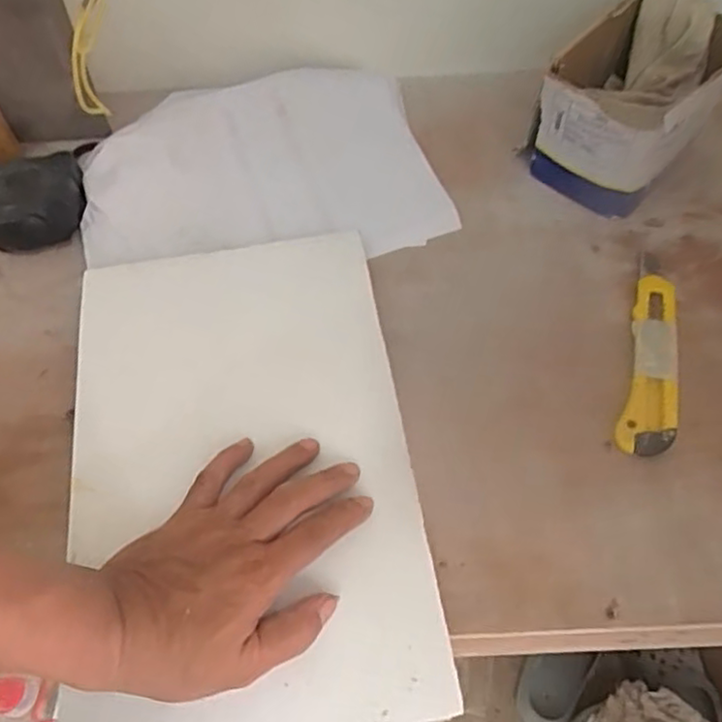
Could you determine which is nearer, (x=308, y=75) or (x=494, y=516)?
(x=494, y=516)

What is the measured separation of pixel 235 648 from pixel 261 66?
0.449 metres

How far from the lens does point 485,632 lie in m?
0.390

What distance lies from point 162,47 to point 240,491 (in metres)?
0.387

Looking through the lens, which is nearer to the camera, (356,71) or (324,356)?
(324,356)

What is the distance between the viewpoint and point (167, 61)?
565mm

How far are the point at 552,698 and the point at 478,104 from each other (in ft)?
2.875

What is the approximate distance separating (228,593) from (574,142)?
399 mm

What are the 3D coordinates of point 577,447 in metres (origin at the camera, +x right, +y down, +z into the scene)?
(0.142, 0.057, 0.439)

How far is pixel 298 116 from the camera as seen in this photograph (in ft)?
1.903

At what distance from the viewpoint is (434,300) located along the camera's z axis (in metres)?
0.503

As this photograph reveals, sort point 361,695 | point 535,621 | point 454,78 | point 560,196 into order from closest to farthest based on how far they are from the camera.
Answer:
1. point 361,695
2. point 535,621
3. point 560,196
4. point 454,78

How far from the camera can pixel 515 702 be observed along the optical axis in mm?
1034

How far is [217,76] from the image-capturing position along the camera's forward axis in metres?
0.568

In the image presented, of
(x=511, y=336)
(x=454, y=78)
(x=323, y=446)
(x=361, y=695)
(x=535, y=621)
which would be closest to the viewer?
(x=361, y=695)

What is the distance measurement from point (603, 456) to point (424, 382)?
127 mm

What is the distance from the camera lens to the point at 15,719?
0.830m

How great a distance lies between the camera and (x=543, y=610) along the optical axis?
39.0 cm

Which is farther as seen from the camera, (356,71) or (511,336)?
(356,71)

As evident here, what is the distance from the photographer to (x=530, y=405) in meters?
0.454

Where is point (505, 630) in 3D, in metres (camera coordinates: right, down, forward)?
(0.084, 0.158, 0.388)

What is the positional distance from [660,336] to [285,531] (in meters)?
0.290

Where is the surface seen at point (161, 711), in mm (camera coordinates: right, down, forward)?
(-106, 187, 351)
